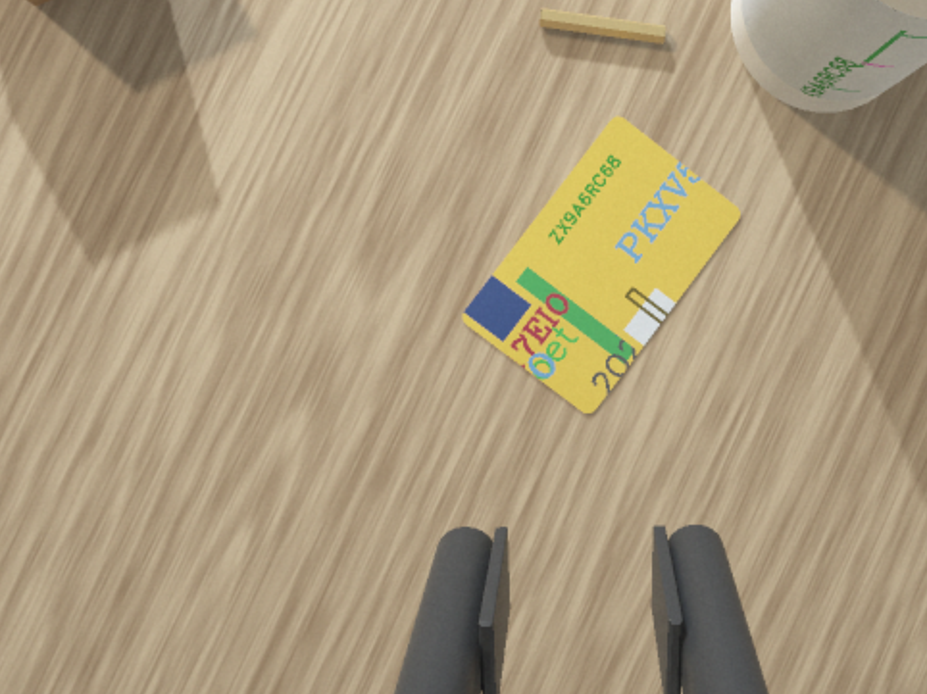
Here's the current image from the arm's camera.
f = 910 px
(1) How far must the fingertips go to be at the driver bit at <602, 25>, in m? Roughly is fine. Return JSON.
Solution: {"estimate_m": 0.21}
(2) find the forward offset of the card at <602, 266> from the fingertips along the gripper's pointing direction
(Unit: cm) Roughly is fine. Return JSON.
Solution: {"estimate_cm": 17}
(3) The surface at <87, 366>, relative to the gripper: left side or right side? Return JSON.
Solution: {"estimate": "left"}
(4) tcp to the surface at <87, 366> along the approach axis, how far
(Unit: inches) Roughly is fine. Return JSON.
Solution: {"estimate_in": 6}
